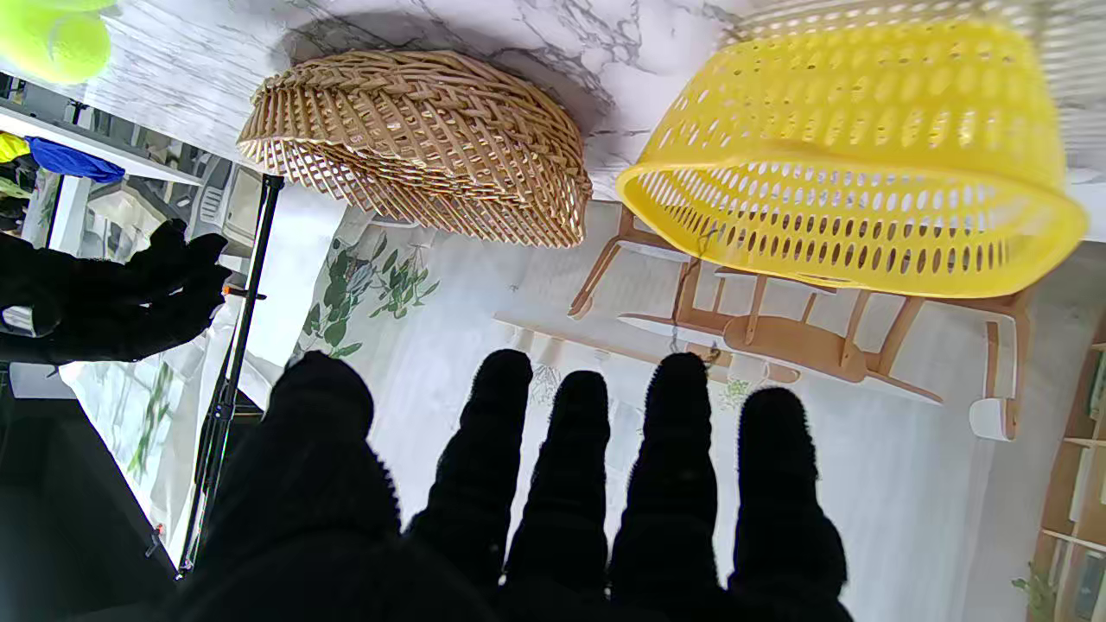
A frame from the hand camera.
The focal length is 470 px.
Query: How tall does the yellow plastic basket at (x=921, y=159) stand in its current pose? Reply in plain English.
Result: I'd say 0.071 metres.
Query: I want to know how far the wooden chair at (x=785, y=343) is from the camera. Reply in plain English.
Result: Maybe 0.626 metres.
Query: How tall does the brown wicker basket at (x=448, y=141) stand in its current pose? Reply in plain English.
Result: Its top is 0.073 metres up.
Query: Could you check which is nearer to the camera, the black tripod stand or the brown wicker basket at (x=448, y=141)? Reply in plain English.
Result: The brown wicker basket, I think.
